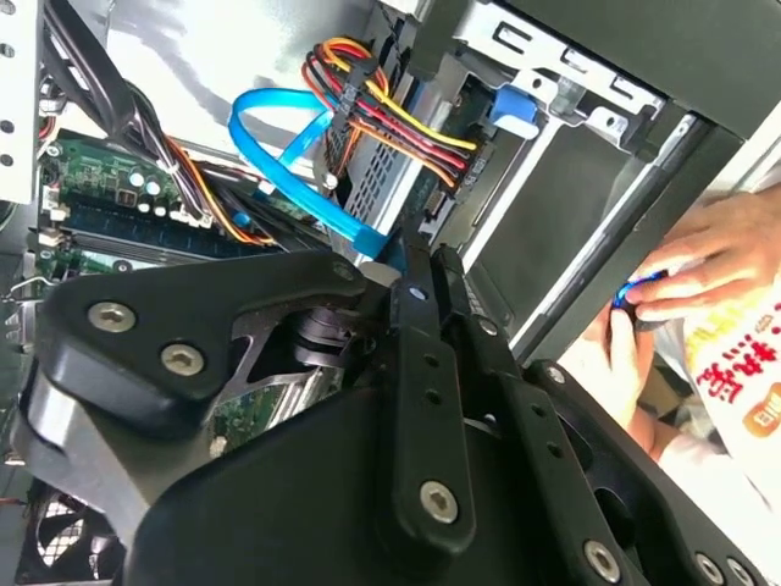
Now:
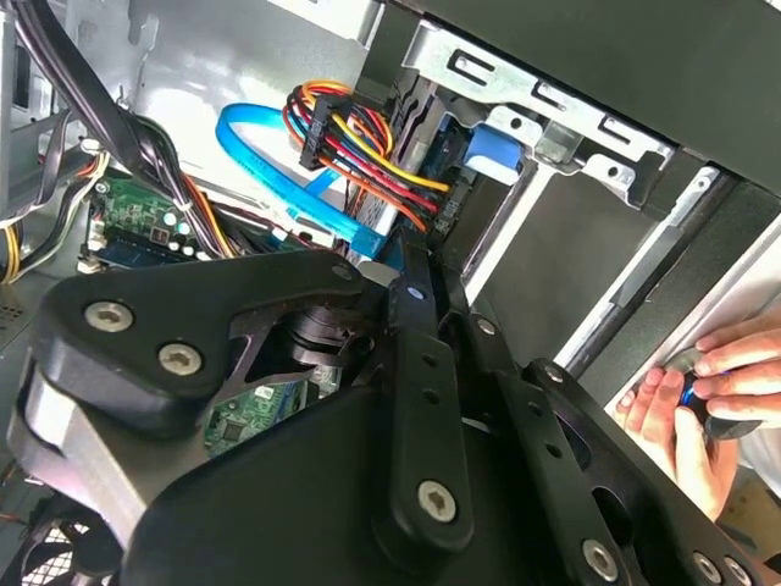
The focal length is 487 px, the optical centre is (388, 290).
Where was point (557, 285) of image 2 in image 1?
[537, 217]
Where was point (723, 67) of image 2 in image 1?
[712, 32]
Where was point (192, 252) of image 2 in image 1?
[164, 212]
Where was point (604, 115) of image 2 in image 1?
[616, 75]
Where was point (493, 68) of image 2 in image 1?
[531, 38]
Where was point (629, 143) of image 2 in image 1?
[631, 98]
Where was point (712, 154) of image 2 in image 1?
[695, 104]
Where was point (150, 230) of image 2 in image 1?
[115, 192]
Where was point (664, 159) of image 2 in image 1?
[656, 110]
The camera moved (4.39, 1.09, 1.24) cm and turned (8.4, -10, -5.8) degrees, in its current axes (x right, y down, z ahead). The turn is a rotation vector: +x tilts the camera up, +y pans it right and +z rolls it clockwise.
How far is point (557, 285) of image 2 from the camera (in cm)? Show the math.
In image 1: (537, 217)
Lens distortion: small
With the camera's turn undone = (537, 217) rotated by (-8.4, 10, 5.8) degrees = (638, 307)
Shift in x = 638 - 557 = 81 px
Pixels from centre = 638 - 388 = 250 px
Depth = (focal length × move right - pixels from centre × move ahead) / shift = (487 × 4.39 - 250 × 1.24) / 81 = (2137.93 - 310) / 81 = 1827.93 / 81 = 22.6 cm
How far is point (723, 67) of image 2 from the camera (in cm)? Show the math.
In image 1: (712, 32)
Lens distortion: small
With the camera's turn undone = (712, 32) rotated by (-8.4, 10, 5.8) degrees = (849, 127)
Shift in x = 849 - 723 = 126 px
Pixels from centre = 849 - 388 = 461 px
Depth = (focal length × move right - pixels from centre × move ahead) / shift = (487 × 4.39 - 461 × 1.24) / 126 = (2137.93 - 571.64) / 126 = 1566.29 / 126 = 12.4 cm
